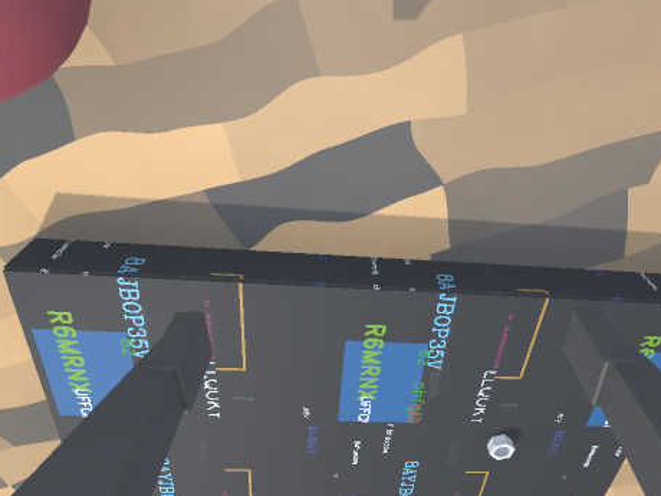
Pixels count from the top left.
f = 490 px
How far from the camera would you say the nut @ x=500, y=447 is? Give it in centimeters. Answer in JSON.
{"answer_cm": 21.2}

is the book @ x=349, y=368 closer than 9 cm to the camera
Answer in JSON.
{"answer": false}

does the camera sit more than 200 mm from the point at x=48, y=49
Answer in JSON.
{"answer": false}

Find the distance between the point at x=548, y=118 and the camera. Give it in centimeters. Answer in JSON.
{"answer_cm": 15.6}

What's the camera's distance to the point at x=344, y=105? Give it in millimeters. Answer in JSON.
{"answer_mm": 157}

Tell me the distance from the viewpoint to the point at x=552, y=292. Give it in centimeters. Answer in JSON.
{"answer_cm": 17.1}

